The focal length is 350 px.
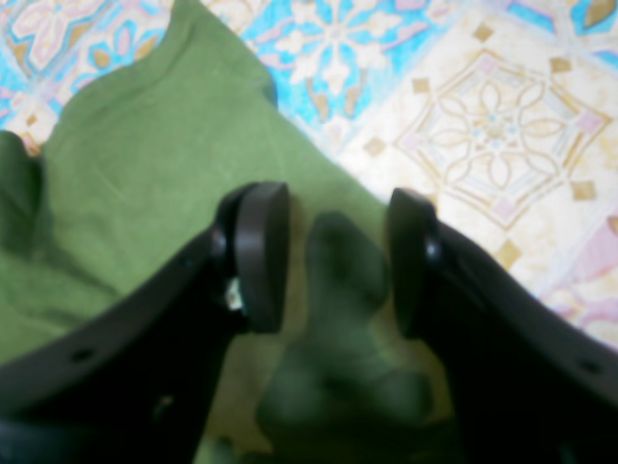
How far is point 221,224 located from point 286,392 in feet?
0.206

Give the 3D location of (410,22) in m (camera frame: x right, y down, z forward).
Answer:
(0.045, -0.093, 0.154)

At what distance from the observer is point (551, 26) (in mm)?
134

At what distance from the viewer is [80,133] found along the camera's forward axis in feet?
0.632

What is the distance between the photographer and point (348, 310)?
11.6cm

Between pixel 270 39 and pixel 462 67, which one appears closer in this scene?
pixel 462 67

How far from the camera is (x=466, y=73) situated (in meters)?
0.140

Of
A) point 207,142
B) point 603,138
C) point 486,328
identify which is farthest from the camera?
point 207,142

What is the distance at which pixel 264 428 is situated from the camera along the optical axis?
118mm

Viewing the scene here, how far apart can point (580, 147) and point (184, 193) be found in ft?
0.499

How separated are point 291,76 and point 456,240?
11.9 cm

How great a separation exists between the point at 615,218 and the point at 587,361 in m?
0.086

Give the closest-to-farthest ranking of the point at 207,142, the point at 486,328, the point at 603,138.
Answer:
the point at 486,328 → the point at 603,138 → the point at 207,142

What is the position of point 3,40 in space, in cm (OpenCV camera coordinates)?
(-20.1, -12.6, 24.3)

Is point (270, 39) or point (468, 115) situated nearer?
point (468, 115)

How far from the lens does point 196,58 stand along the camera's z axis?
0.179m

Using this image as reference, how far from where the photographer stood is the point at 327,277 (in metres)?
0.120

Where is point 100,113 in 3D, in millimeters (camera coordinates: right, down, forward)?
(-109, -62, 192)

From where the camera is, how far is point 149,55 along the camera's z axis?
0.193m

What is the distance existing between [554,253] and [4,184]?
0.228m

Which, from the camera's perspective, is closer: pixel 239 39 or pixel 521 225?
pixel 521 225

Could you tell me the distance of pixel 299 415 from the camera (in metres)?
0.115

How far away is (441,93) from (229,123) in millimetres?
89
